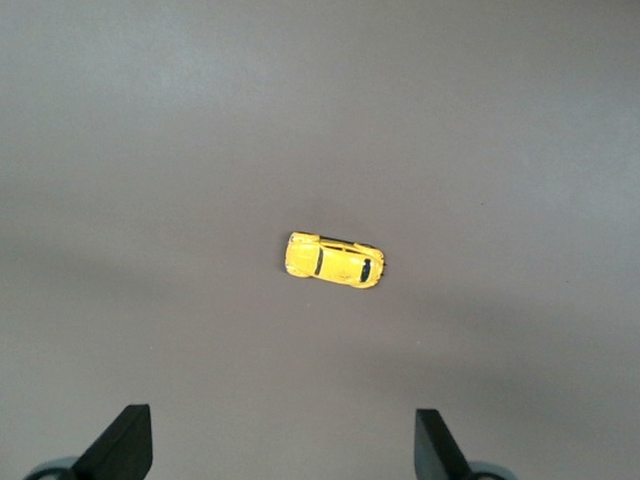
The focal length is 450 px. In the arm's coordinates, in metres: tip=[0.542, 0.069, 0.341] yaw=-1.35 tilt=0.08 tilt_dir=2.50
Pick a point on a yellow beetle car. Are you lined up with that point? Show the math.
Yellow beetle car: pixel (335, 260)
Where the gripper would land: (321, 261)
Gap right in the picture ≈ 0.015 m
Gap up in the picture ≈ 0.001 m
Picture right, in the arm's axes = (cos(yaw), sin(yaw)) = (cos(-1.35), sin(-1.35)) = (0.219, -0.976)
Picture up, in the arm's axes = (-sin(yaw), cos(yaw)) = (0.976, 0.219)
Move = gap right × picture right + gap up × picture up = 0.015 × (0.219, -0.976) + 0.001 × (0.976, 0.219) = (0.004, -0.014) m
Goal = tip + move = (0.542, 0.069) + (0.004, -0.014) = (0.546, 0.055) m
Length of the move = √(0.004² + (-0.014)²) = 0.015 m
Lined up (within 0.02 m)? 0.015 < 0.02, so yes
